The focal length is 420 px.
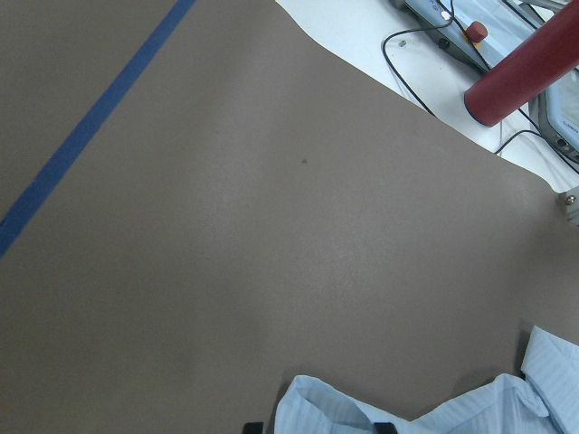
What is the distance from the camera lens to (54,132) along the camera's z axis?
0.720 feet

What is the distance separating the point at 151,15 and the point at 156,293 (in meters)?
0.188

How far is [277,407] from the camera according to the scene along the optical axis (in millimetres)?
210

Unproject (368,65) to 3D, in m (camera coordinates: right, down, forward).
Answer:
(0.100, -0.197, 0.537)

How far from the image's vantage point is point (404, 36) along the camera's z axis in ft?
1.972

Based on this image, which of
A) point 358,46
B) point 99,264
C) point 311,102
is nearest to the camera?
point 99,264

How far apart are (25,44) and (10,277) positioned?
0.134m

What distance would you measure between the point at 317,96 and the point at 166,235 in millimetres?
162

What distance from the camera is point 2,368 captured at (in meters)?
0.170

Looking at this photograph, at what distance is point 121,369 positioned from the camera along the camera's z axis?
188 millimetres

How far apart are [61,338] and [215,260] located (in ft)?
0.263

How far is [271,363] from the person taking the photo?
21.8 cm

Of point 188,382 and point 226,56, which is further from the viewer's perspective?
point 226,56

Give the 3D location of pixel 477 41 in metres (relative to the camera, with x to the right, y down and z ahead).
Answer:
(0.270, -0.257, 0.605)

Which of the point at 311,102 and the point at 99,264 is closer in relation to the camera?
the point at 99,264

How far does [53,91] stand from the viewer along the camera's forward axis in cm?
22.9

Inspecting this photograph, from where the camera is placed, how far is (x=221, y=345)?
0.692ft

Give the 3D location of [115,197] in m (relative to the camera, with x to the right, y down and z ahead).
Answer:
(-0.091, -0.011, 0.219)

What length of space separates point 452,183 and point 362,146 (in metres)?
0.086

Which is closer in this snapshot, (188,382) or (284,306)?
(188,382)

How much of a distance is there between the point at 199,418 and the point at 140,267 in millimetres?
77

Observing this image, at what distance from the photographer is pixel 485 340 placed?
0.941ft

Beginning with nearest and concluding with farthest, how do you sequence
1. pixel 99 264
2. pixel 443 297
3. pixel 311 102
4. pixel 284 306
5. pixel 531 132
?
pixel 99 264 → pixel 284 306 → pixel 443 297 → pixel 311 102 → pixel 531 132
